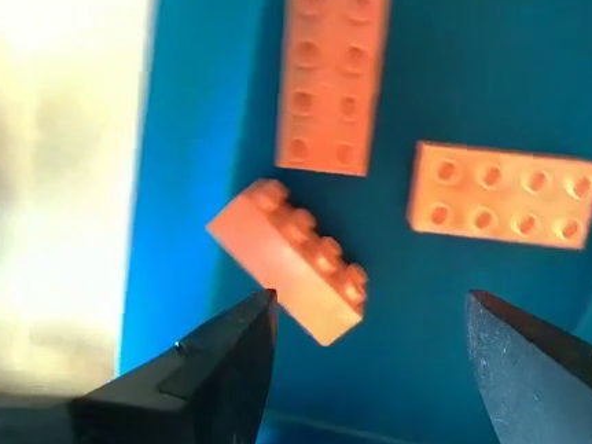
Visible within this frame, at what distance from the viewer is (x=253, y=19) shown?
0.566ft

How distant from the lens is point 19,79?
19.2 centimetres

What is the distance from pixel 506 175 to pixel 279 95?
91 mm

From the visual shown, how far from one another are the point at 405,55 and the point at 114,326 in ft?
0.590

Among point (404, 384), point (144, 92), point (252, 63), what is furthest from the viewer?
point (404, 384)

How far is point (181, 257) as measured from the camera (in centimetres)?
18.0

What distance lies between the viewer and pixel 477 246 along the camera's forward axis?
0.184 meters

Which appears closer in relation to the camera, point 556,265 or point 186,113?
point 186,113

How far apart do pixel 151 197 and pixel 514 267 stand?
147 millimetres

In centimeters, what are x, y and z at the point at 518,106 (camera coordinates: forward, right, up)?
(16.6, 8.6, 4.5)

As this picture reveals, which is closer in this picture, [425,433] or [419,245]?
[419,245]

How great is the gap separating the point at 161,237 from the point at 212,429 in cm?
9.7

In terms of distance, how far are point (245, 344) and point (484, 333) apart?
5.0 centimetres

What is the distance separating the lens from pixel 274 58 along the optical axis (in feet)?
0.576

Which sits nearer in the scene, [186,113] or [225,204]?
[186,113]

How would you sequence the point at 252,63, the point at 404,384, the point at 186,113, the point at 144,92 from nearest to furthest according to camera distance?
1. the point at 144,92
2. the point at 186,113
3. the point at 252,63
4. the point at 404,384

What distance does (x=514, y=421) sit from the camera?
3.09 inches

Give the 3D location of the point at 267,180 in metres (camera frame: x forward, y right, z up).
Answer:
(0.178, -0.011, 0.016)

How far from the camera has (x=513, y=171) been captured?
15.0 cm

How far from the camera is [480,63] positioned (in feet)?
0.538

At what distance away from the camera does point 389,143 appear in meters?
0.177

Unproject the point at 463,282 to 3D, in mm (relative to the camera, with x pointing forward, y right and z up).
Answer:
(189, 74, -27)

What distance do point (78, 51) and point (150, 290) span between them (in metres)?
0.102
